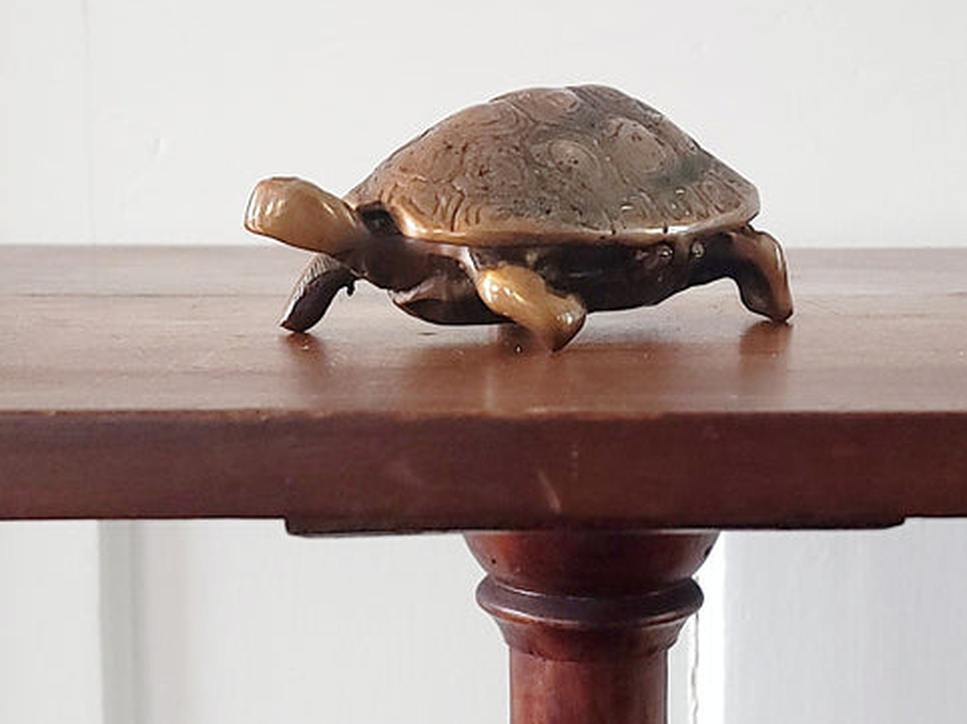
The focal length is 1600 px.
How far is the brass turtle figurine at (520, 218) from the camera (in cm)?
43.6
